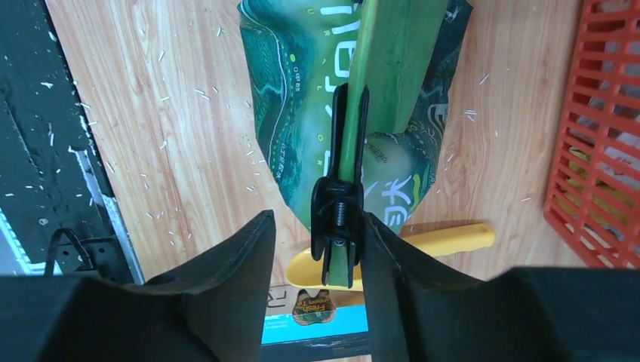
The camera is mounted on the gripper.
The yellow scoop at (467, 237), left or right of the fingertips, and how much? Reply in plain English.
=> For the fingers to line up with the yellow scoop at (467, 237), the hand should shift 16.9 centimeters to the right.
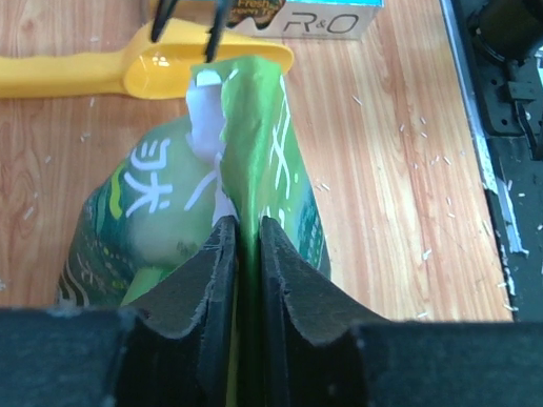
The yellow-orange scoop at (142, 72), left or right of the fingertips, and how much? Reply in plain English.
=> For the fingers to line up with the yellow-orange scoop at (142, 72), the hand should shift 7.4 centimeters to the left.
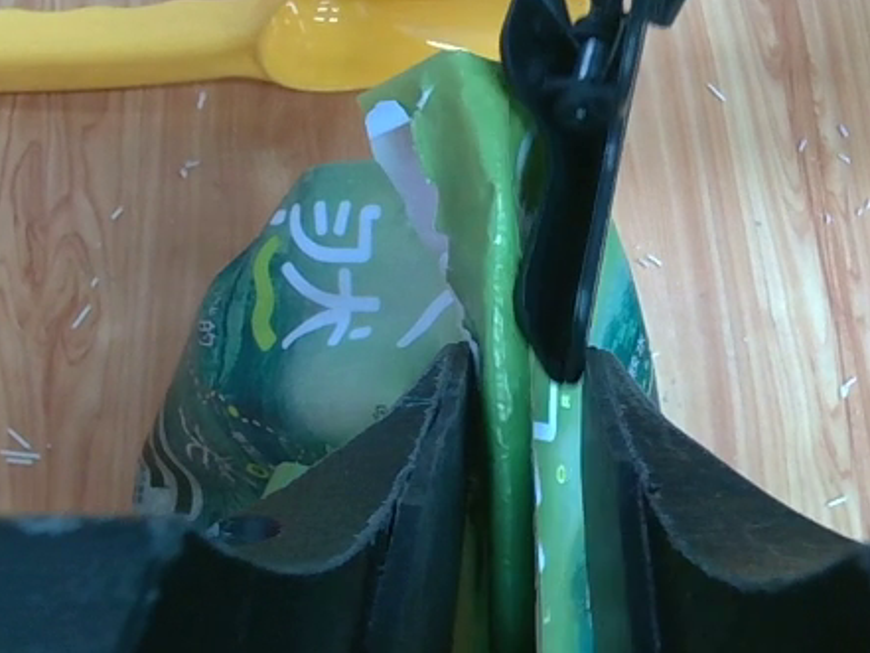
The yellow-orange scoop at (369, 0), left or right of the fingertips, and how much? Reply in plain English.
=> For the fingers to line up with the yellow-orange scoop at (369, 0), the hand should shift 5.7 centimeters to the left.
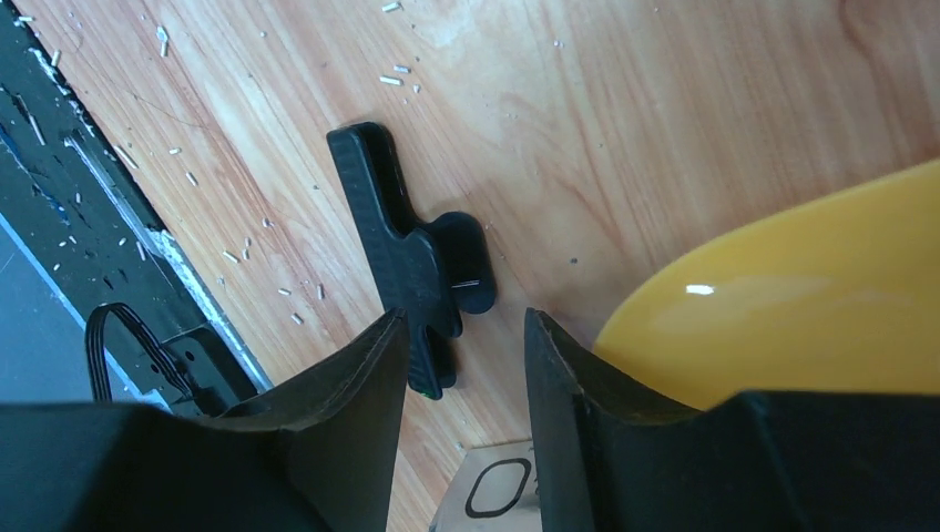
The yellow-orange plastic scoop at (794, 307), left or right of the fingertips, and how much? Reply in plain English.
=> For the fingers to line up with the yellow-orange plastic scoop at (794, 307), the hand should shift 8.7 centimeters to the right.
